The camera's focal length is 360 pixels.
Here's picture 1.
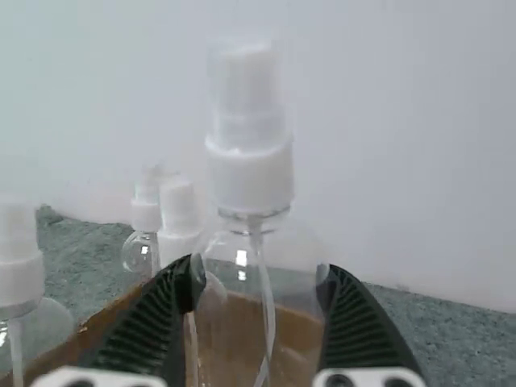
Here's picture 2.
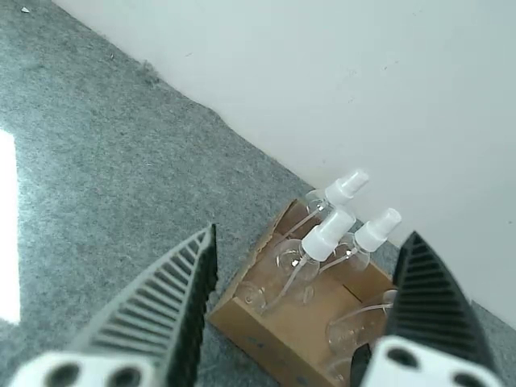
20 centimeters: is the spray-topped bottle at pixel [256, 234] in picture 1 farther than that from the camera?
no

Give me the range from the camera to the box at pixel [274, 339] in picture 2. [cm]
30.5 centimeters

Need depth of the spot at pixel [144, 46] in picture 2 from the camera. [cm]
49.7 centimeters

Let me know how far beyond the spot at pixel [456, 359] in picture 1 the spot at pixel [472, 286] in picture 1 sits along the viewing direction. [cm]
5.6 centimeters

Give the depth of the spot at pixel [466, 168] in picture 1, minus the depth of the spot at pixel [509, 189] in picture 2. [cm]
-16.8 centimeters

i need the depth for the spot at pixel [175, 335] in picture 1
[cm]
9.3 centimeters

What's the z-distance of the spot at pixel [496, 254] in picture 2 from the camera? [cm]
53.8 centimeters

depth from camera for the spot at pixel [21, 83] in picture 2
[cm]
38.3 centimeters

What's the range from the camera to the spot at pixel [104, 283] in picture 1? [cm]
35.1 centimeters

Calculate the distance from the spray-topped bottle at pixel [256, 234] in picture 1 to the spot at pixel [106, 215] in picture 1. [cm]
40.2 centimeters

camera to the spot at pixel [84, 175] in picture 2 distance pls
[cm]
35.8 centimeters

